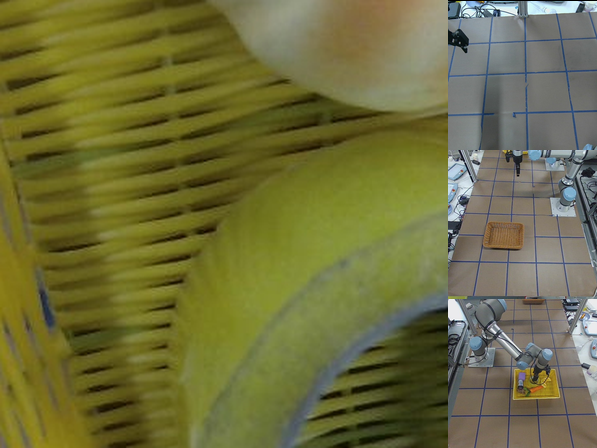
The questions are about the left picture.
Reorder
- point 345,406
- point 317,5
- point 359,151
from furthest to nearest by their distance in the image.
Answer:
point 345,406 > point 359,151 > point 317,5

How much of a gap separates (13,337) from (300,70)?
3.35 inches

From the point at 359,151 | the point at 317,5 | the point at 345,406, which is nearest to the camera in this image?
the point at 317,5

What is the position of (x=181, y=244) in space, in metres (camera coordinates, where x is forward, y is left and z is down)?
(0.172, 0.010, 0.005)

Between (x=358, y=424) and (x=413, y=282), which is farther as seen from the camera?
(x=358, y=424)

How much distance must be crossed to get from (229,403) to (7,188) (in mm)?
69

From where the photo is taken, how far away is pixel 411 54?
4.67 inches

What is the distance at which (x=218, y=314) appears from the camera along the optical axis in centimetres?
14.5

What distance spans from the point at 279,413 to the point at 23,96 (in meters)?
0.08

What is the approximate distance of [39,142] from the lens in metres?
0.16

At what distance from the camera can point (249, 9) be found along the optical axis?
0.403 ft

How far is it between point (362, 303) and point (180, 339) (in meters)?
0.05

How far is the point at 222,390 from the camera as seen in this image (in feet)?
0.42

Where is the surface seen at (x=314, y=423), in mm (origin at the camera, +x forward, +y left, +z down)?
(194, -23, 52)

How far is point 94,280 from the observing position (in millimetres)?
174

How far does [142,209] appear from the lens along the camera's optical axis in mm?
168

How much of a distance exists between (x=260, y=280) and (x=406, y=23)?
51 millimetres

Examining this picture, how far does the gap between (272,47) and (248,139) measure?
0.04 metres

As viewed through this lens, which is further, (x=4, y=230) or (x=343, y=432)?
(x=343, y=432)

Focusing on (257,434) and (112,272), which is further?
(112,272)

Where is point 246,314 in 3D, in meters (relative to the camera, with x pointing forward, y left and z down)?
(0.135, -0.004, 0.016)

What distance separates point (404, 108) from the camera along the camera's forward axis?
13.3 centimetres

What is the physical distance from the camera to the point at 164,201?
167mm
